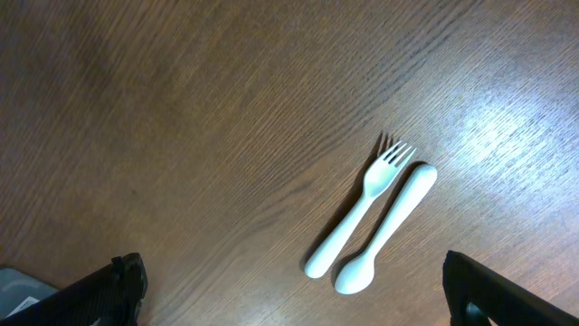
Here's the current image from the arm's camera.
For pointing straight at the white spoon at x=356, y=273, is the needed shift up or down in the camera frame? Tell me briefly.
Answer: Down, toward the white spoon at x=356, y=273.
What direction, left or right, puts the gripper in line with the white fork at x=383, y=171? Tell me briefly.
Answer: Should be right.
Which direction and how far sideways to align the fingertips with the white spoon at x=356, y=273? Tell me briefly.
Answer: From here, 7 cm right.
Distance from the jaw tips to the white spoon at x=356, y=273 along the approach axis? Tell me briefly.
Answer: 15 cm forward.
